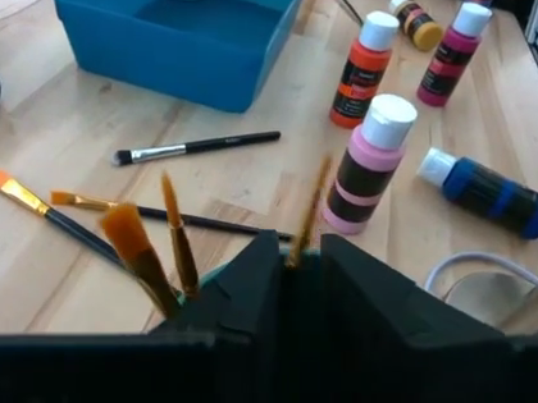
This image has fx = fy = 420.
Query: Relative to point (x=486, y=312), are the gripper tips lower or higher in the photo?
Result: higher
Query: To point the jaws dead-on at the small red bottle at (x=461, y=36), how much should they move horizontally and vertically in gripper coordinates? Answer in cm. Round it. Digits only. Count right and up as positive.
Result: [17, 5]
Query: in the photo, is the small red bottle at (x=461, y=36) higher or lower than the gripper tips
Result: higher
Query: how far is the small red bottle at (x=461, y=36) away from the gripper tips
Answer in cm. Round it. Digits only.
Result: 36
